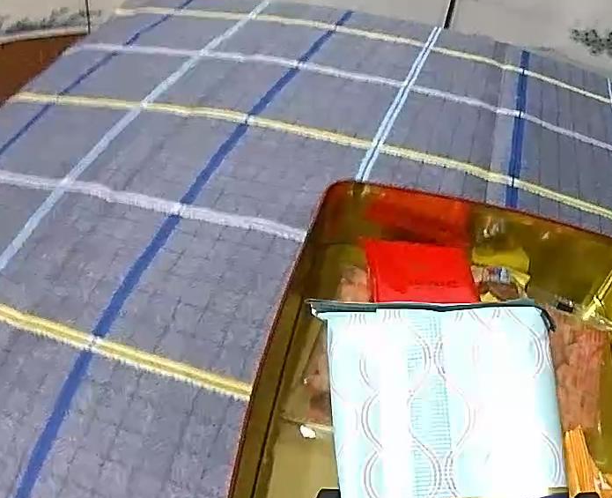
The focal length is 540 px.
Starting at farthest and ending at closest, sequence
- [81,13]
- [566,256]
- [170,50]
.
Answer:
[81,13], [170,50], [566,256]

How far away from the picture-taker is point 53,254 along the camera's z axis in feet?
1.066

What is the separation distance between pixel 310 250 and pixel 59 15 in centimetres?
151.8

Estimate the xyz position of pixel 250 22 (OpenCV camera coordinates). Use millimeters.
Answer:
(-76, -257, 583)

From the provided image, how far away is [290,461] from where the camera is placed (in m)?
0.227

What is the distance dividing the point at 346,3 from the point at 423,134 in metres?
0.825

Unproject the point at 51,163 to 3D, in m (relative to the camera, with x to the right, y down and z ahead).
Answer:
(-0.205, -0.075, 0.396)

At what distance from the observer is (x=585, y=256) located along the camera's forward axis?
27.7cm

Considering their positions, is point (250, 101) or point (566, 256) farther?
point (250, 101)

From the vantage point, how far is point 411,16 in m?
1.080

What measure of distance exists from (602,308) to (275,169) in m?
0.234

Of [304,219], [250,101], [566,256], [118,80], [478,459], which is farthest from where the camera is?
[118,80]

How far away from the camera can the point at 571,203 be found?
0.367m

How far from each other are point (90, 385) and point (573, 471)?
0.764 ft

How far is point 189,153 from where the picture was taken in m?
0.394

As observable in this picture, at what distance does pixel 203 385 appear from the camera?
0.258 meters

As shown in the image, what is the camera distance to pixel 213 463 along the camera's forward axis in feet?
0.751

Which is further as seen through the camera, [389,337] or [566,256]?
[566,256]

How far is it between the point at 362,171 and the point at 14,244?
0.806 feet

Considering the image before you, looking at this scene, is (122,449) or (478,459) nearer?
(478,459)

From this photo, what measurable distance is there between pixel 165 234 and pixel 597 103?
0.437 meters

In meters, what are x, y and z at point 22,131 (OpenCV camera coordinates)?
(-0.260, -0.115, 0.435)

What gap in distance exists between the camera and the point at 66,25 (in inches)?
54.86
